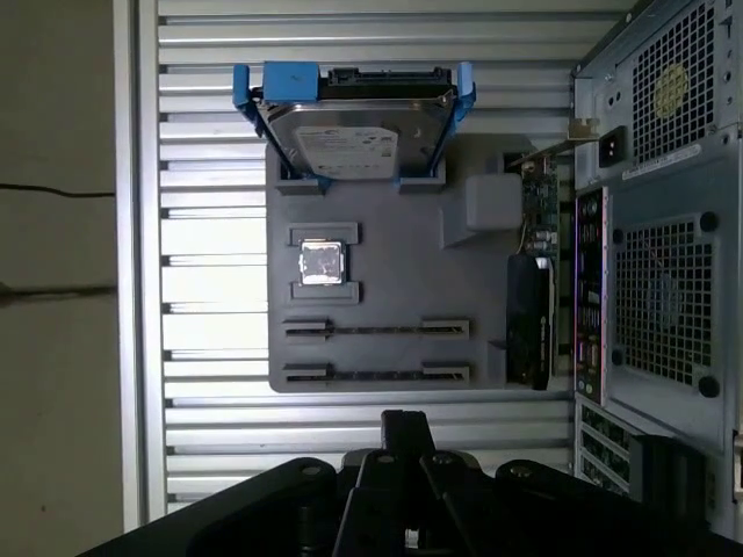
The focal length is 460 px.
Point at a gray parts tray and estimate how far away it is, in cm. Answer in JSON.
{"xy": [413, 319], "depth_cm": 36.9}
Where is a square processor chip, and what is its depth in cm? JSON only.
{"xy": [320, 258], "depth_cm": 35.7}
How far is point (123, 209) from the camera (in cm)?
37.2
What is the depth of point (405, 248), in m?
0.369
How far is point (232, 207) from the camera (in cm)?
37.6
